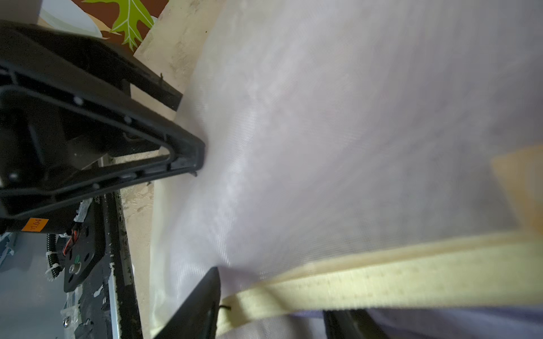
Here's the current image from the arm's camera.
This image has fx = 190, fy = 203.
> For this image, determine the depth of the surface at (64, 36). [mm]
93 mm
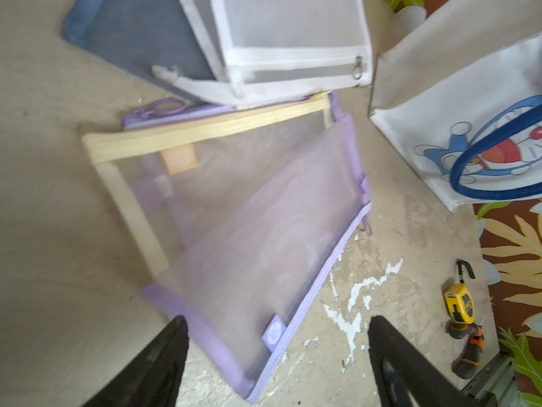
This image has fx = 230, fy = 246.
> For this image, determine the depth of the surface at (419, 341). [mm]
312 mm
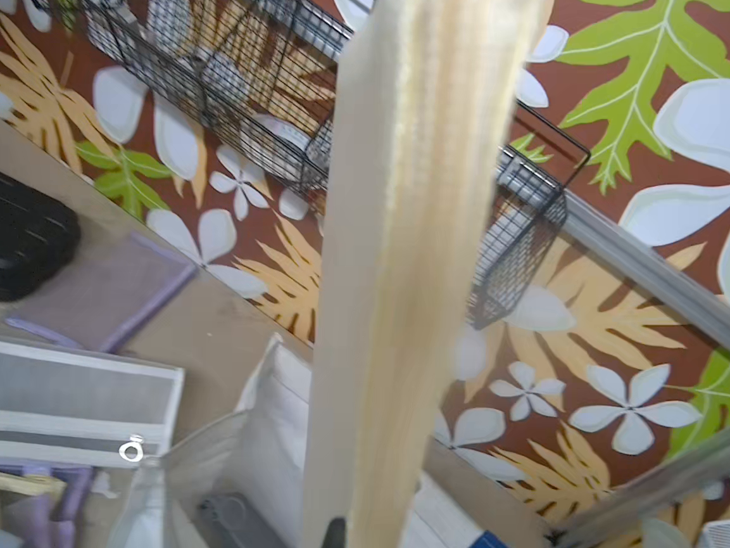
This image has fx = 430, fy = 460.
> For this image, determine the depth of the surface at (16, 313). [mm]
481 mm
